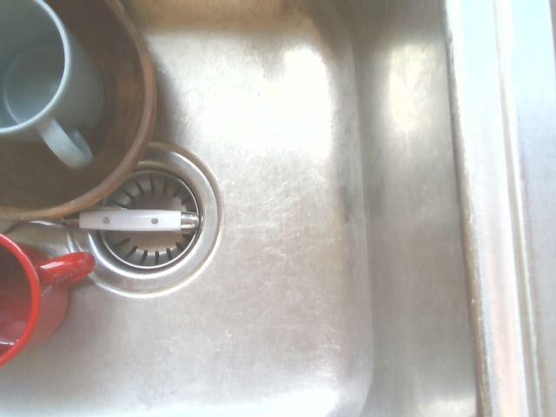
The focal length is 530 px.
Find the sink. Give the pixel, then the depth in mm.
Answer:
[287, 217], 397 mm

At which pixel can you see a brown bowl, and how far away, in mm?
(131, 131), 379 mm

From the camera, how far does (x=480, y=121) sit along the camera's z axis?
0.692ft

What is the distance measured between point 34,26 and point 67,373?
247 millimetres

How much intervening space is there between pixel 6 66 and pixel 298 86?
211mm

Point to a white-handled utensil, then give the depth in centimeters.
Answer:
(131,221), 38.2 centimeters

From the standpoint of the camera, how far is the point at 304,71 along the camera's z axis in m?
0.404

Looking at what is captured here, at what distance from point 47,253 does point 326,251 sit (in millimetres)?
206

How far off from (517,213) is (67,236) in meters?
0.311

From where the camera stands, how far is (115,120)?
0.378 m

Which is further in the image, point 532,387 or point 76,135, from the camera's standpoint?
point 76,135

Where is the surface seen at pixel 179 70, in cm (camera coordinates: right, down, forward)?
(-7.6, -10.1, 40.1)

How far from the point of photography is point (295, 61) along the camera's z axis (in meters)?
0.405

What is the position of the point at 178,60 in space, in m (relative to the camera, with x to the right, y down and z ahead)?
(-0.076, -0.109, 0.401)

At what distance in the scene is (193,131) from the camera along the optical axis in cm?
39.8

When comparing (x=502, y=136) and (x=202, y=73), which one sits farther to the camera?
(x=202, y=73)

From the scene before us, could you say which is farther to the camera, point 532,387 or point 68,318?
point 68,318

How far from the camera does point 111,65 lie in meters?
0.380

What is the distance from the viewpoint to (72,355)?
0.389 m

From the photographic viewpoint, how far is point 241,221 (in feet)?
1.297
